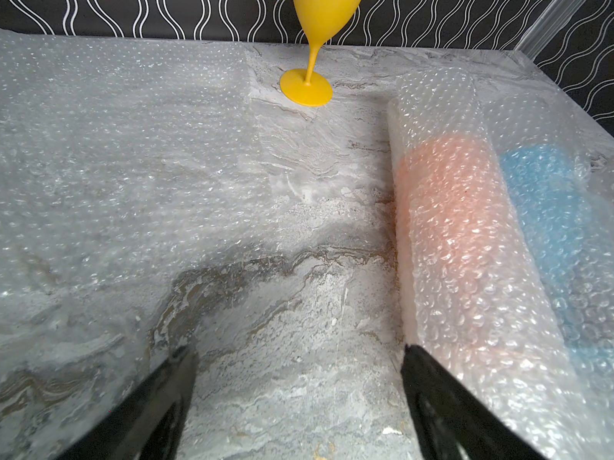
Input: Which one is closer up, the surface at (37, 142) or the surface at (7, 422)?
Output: surface at (7, 422)
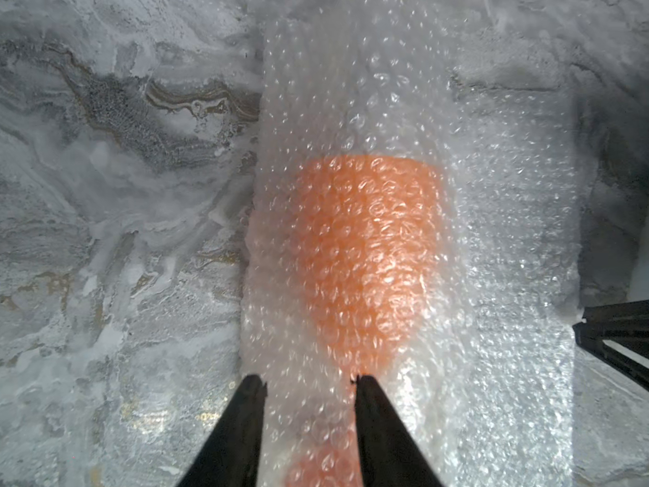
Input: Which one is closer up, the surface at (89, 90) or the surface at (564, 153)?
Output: surface at (89, 90)
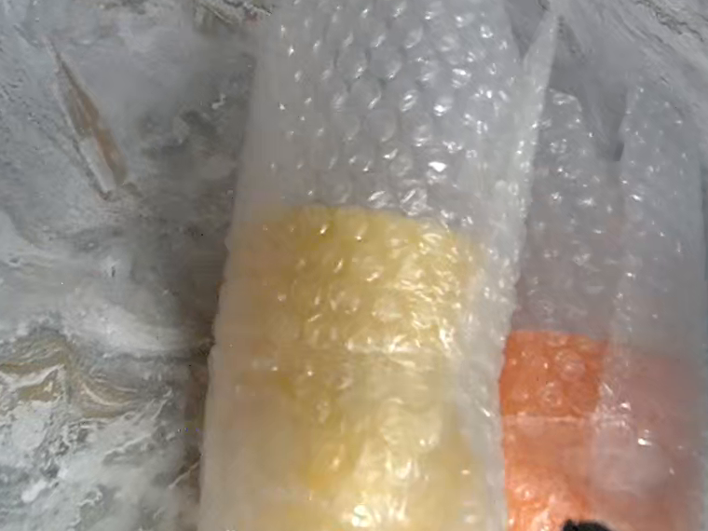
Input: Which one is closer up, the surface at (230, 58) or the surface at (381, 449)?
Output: surface at (381, 449)
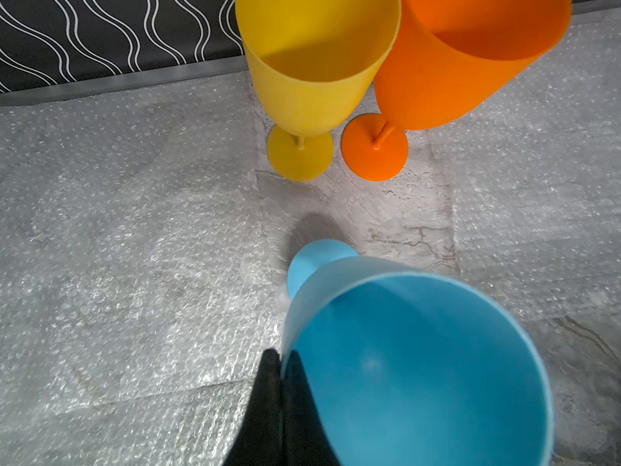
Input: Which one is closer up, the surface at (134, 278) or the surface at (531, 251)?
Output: surface at (134, 278)
